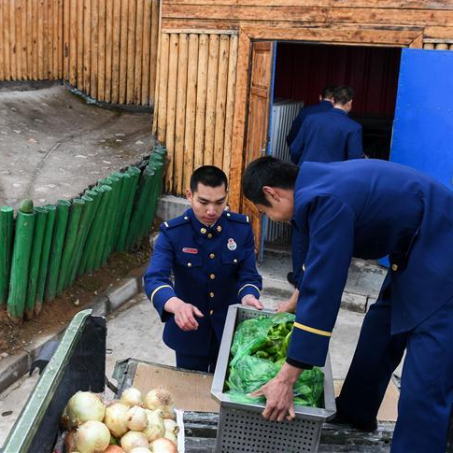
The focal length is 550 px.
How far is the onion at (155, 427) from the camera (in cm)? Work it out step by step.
Edge pixels: (150, 410), (150, 441)
Physical size ≈ 12.7 cm
Apparent size = 441 - 410 = 31 px
Distance = focal length · physical size / apparent size = 550 · 12.7 / 31 = 225.3 cm
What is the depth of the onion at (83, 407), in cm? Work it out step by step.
Edge pixels: (63, 410), (105, 410)
Physical size ≈ 16.5 cm
Apparent size = 105 - 63 = 42 px
Distance = focal length · physical size / apparent size = 550 · 16.5 / 42 = 216.1 cm
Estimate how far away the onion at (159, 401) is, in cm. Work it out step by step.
Edge pixels: (143, 404), (173, 404)
Physical size ≈ 13.5 cm
Apparent size = 173 - 143 = 30 px
Distance = focal length · physical size / apparent size = 550 · 13.5 / 30 = 247.5 cm
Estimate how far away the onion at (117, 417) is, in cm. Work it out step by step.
Edge pixels: (117, 401), (117, 438)
Physical size ≈ 14.5 cm
Apparent size = 438 - 401 = 37 px
Distance = focal length · physical size / apparent size = 550 · 14.5 / 37 = 215.5 cm
